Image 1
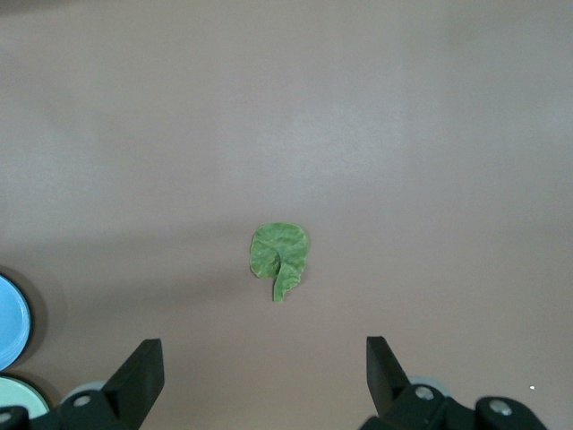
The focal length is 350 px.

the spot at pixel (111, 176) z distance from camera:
61.3 centimetres
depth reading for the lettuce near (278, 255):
63.6 centimetres
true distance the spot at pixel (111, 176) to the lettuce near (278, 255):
33.1 centimetres
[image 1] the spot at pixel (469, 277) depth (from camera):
65.5 centimetres
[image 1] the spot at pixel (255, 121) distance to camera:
61.2 centimetres
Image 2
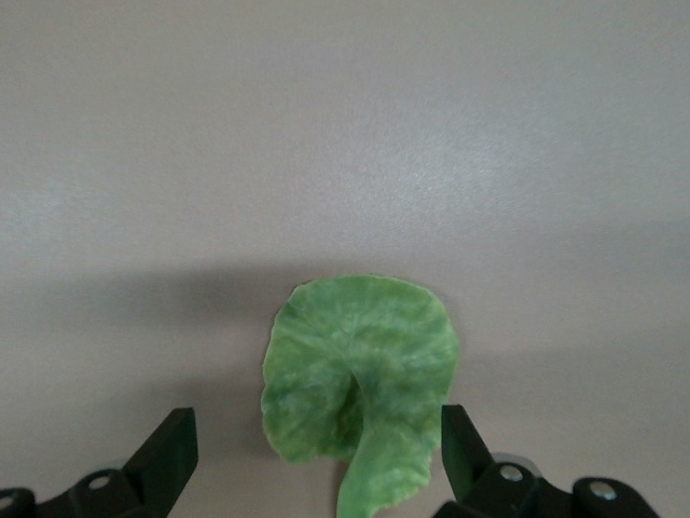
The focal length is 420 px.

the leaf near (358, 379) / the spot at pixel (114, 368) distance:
13.0 centimetres
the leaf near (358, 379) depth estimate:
20.2 centimetres
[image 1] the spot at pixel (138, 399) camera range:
12.4 centimetres
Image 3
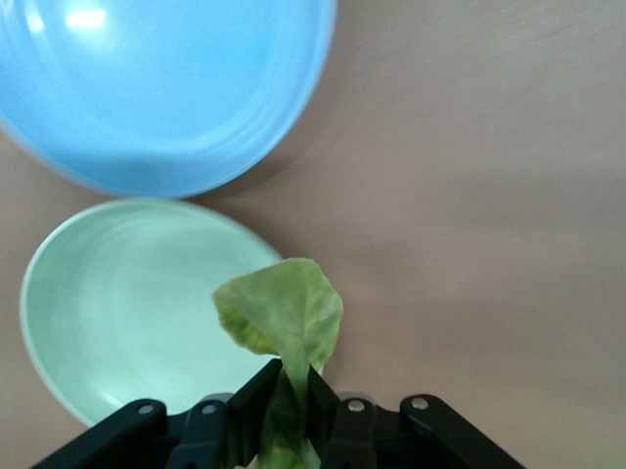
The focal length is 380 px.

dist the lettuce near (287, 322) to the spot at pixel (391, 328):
13.6 centimetres
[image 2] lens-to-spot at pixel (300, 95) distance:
21.1 centimetres
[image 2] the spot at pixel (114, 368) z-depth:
22.0 centimetres
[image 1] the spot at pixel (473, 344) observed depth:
66.9 centimetres
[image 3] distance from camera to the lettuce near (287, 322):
13.2 centimetres
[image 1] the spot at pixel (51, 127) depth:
60.0 centimetres
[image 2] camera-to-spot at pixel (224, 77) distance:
21.1 centimetres
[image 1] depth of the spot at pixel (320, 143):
62.0 centimetres
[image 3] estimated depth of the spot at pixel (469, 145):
21.0 centimetres
